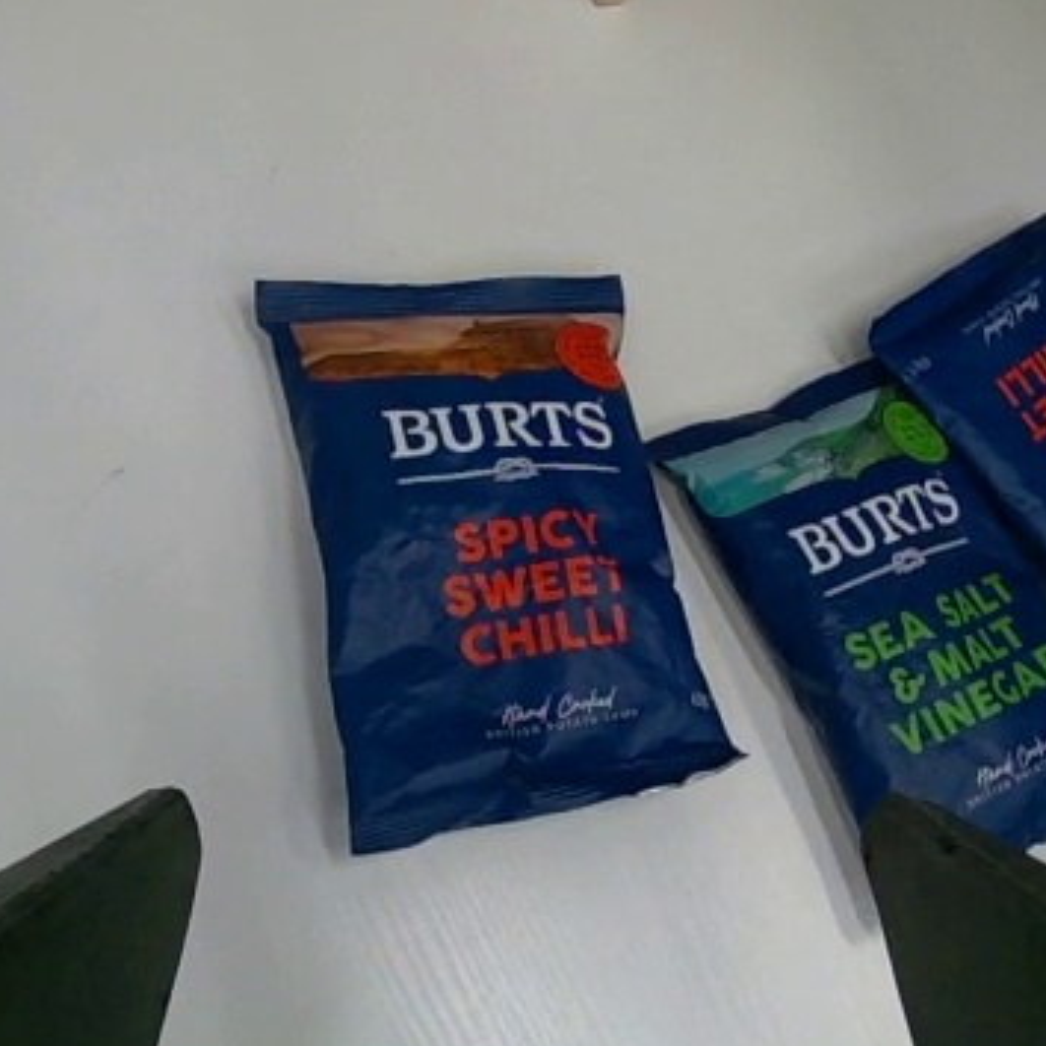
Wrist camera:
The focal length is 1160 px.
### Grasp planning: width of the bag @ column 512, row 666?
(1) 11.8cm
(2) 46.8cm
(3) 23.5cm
1

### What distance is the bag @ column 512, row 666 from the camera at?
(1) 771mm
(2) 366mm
2

